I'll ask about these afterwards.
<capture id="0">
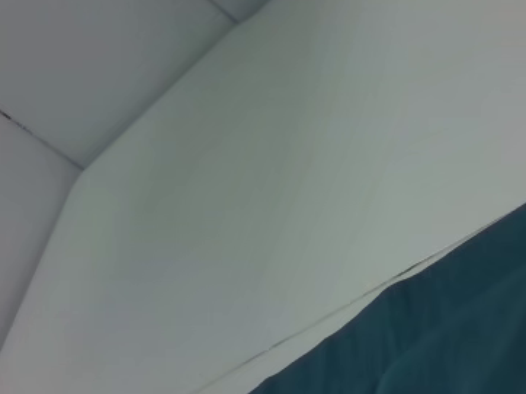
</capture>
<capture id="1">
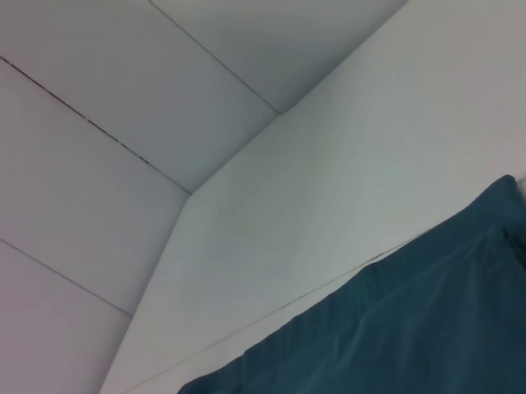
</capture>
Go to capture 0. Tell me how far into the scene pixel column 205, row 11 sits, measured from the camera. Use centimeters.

110.4 cm

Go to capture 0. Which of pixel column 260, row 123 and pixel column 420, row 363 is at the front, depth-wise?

pixel column 420, row 363

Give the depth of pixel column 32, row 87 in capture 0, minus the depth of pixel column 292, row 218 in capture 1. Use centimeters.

51.4 cm

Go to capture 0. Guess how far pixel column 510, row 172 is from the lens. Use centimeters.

48.0 cm

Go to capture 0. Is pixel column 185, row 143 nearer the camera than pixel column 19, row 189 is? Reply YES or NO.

YES

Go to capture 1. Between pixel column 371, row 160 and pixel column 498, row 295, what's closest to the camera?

pixel column 498, row 295

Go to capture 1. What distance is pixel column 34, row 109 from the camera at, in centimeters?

117.3 cm

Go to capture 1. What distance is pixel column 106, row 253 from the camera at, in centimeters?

111.9 cm

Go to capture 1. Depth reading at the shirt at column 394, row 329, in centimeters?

41.2 cm

